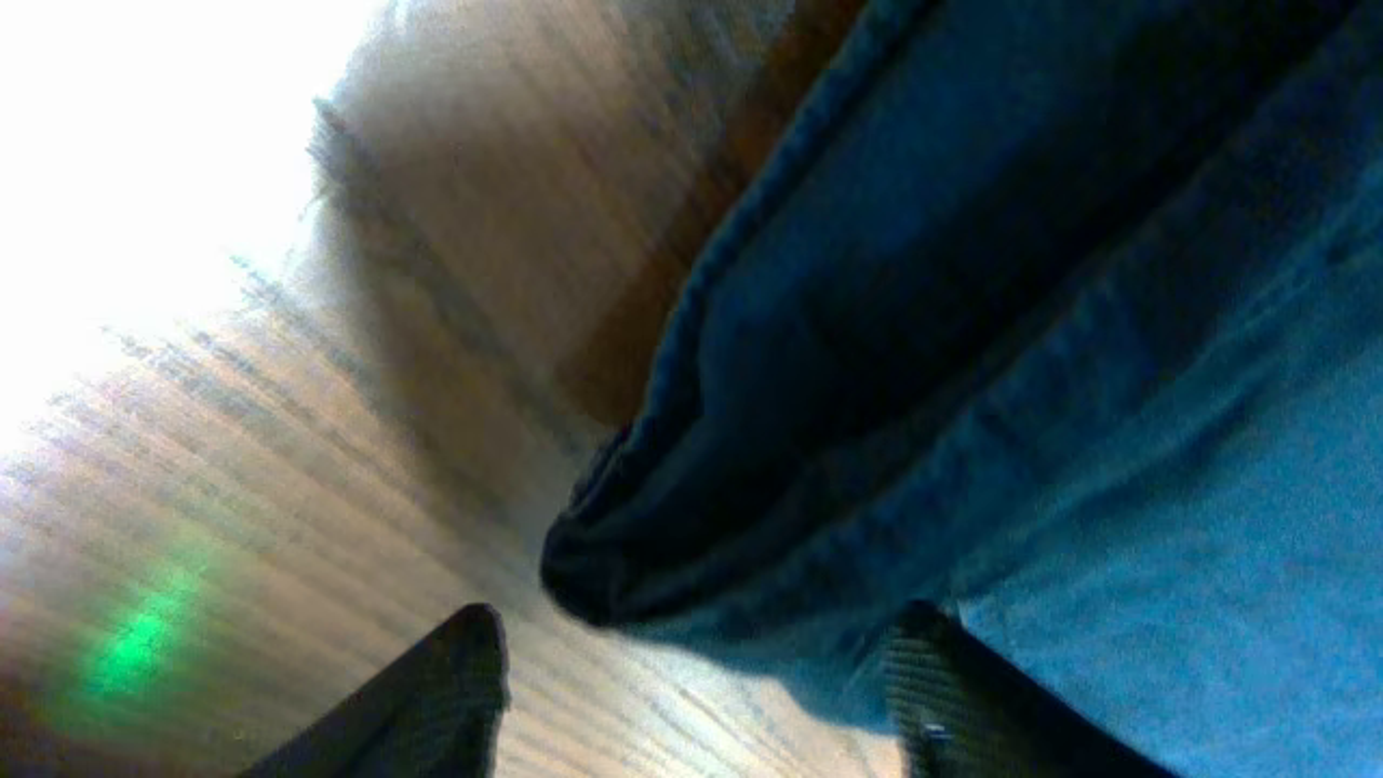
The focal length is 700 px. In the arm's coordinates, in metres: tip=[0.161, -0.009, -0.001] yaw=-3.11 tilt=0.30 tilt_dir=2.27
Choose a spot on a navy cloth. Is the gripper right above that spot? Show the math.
Navy cloth: pixel (934, 256)
Spot straight below the gripper: (674, 562)
Offset right in the picture ≈ 0.027 m
Offset up in the picture ≈ 0.052 m
Picture right, in the arm's axes = (cos(yaw), sin(yaw)) = (cos(-3.11), sin(-3.11)) = (-1.000, -0.032)
Picture up, in the arm's axes = (-sin(yaw), cos(yaw)) = (0.032, -1.000)
Move = offset right · picture right + offset up · picture up = 0.027 · (-1.000, -0.032) + 0.052 · (0.032, -1.000) = (-0.025, -0.053) m
Goal = tip + move = (0.161, -0.009) + (-0.025, -0.053) = (0.136, -0.062) m
Distance to move = √((-0.025)² + (-0.053)²) = 0.059 m
Lined up (within 0.02 m)? 0.059 ≥ 0.02, so no
